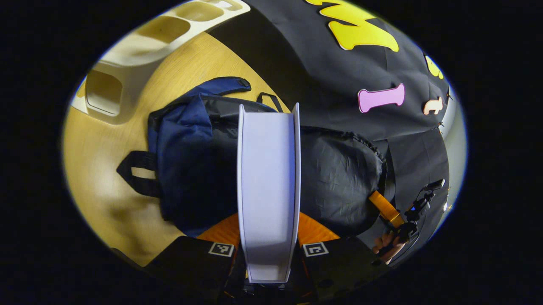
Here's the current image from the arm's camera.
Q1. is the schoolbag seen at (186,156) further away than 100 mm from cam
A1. Yes.

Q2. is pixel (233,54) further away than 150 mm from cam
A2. Yes.

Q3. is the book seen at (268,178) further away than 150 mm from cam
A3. No.

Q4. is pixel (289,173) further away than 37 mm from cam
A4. Yes.

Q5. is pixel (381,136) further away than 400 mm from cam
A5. Yes.

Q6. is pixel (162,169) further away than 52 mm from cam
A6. Yes.

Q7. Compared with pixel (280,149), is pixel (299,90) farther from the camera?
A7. Yes.

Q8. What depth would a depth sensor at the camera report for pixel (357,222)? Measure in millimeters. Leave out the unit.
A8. 186

